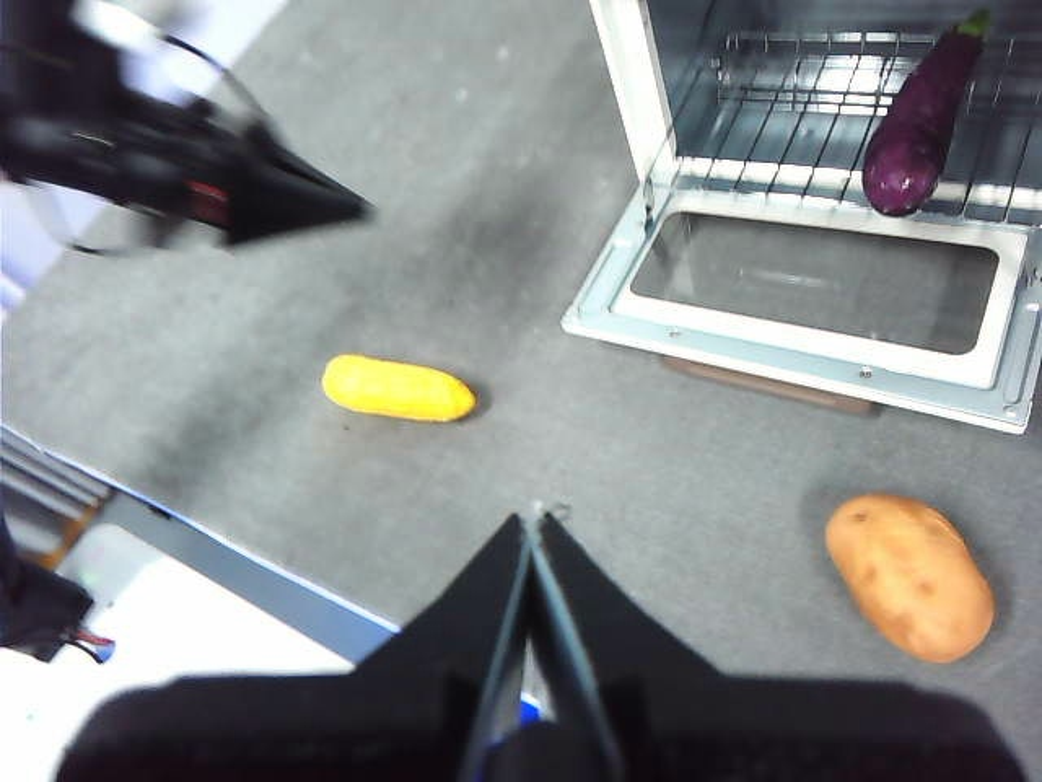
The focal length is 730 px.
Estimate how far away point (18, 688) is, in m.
0.556
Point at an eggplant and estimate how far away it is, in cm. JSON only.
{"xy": [915, 119], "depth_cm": 42.7}
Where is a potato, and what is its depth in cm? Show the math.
Pixel: (910, 574)
Endpoints: (858, 605), (965, 544)
Span in the image = sqrt((965 - 858)^2 + (605 - 544)^2) = 123 px
Actual span ≈ 6.1 cm
Distance = focal length * actual span / span in the image = 730 * 6.1 / 123 = 36.2 cm
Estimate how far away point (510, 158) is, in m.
0.711
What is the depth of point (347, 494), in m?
0.565
